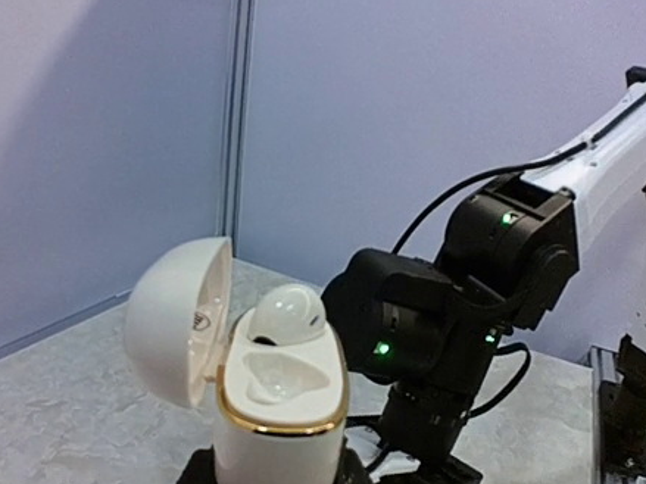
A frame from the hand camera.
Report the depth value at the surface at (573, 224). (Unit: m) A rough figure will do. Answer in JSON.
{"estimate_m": 0.29}
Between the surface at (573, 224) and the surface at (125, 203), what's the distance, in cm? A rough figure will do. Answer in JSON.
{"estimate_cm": 66}
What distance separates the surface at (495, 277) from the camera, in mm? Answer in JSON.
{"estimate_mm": 291}
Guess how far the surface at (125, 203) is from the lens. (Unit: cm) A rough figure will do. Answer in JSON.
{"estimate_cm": 75}
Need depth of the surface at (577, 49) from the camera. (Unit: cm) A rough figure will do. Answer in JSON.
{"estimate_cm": 66}
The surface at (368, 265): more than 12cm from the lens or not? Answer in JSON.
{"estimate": true}
